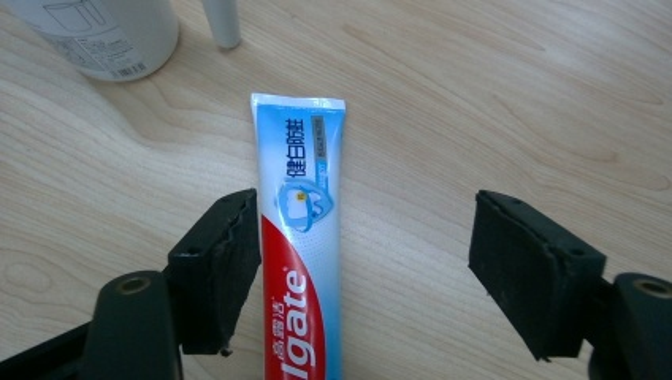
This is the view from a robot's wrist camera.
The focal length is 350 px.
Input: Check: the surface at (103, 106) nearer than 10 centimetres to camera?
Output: no
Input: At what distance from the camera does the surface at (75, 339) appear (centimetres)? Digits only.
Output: 6.1
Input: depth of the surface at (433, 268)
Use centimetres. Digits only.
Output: 21.0
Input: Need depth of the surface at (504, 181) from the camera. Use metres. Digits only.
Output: 0.229
